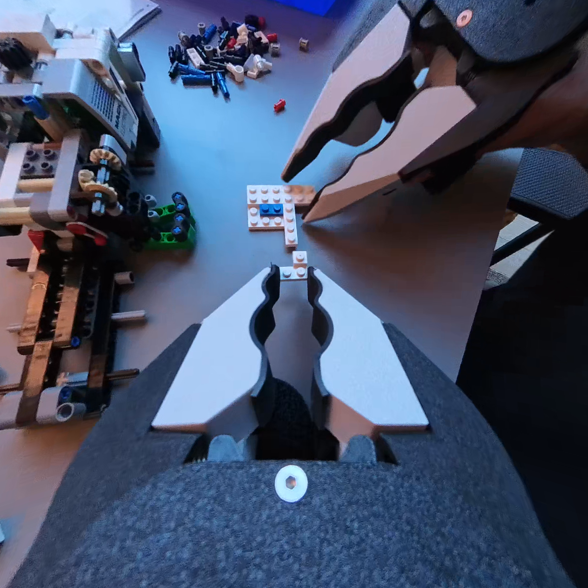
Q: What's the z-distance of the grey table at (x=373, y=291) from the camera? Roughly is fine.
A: Maybe 17 cm.
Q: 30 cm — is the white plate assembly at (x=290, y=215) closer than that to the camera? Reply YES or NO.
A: YES
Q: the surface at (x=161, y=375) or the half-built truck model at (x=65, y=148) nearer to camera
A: The surface at (x=161, y=375), I think.
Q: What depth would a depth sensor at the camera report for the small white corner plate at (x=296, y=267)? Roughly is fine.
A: Its depth is about 15 cm.
